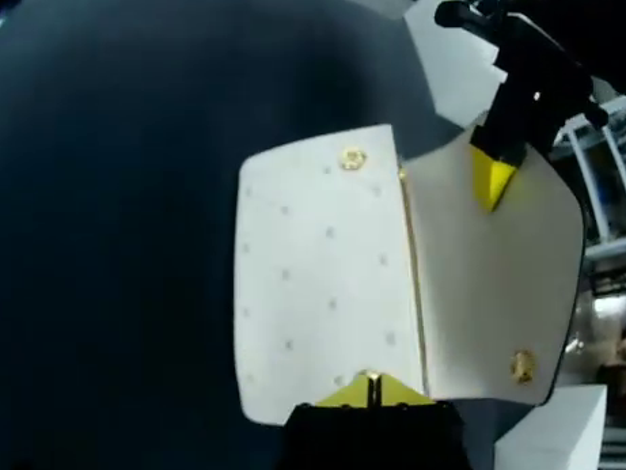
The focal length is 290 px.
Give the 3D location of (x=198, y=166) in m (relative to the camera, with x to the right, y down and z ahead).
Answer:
(-0.112, -0.067, 0.260)

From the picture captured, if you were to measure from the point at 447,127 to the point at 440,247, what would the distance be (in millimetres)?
378

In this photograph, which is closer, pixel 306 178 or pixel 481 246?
pixel 481 246

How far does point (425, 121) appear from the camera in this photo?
17.15 inches

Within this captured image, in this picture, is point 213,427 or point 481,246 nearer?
point 481,246

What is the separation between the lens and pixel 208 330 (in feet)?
0.731

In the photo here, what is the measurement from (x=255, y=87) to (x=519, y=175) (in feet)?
0.976

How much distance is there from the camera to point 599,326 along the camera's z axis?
217.3 cm

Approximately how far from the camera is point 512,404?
13.65 inches

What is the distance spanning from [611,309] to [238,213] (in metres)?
4.268

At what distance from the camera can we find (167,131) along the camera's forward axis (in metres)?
0.255

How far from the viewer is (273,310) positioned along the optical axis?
0.672 feet

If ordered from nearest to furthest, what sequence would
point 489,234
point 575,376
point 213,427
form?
point 489,234 < point 213,427 < point 575,376

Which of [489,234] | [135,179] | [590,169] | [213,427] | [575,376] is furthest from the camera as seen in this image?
[575,376]

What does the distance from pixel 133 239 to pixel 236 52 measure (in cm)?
26.3

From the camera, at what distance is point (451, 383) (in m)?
0.160

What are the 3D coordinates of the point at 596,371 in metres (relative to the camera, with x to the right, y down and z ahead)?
(3.635, 1.728, 2.051)

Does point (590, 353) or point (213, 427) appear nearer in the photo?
point (213, 427)

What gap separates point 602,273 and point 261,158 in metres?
2.588

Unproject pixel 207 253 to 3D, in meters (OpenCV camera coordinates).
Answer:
(-0.094, 0.014, 0.242)

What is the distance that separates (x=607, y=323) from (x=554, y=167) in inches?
165.06

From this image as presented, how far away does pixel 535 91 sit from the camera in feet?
0.361

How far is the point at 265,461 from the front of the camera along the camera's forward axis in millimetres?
199
